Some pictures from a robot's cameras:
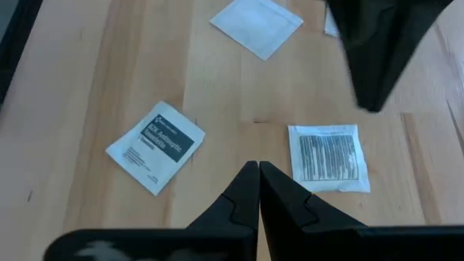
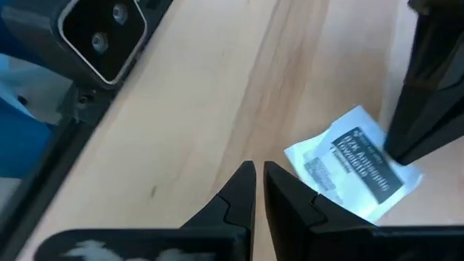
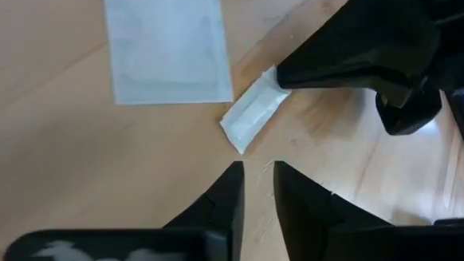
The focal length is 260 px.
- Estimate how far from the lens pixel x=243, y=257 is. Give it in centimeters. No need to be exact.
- ~13 centimetres.
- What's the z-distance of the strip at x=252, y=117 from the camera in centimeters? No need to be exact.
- ~15 centimetres.
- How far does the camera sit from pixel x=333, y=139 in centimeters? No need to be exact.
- ~19 centimetres.
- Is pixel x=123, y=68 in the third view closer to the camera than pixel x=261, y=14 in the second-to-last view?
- Yes.
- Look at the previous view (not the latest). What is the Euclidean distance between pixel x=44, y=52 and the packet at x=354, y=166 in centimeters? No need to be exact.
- ~14 centimetres.
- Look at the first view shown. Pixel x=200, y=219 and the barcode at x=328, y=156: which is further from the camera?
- The barcode at x=328, y=156.
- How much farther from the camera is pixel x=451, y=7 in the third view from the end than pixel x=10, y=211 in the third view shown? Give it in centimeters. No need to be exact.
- 17 centimetres.
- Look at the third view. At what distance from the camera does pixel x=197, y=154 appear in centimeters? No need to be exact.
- ~13 centimetres.
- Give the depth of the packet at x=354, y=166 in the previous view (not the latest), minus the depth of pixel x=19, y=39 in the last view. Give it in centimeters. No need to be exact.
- 3 centimetres.
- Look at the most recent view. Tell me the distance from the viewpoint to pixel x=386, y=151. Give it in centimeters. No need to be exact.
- ~24 centimetres.
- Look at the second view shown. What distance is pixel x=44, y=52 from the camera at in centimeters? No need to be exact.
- ~11 centimetres.
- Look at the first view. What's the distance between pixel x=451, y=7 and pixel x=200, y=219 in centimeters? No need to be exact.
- ~33 centimetres.
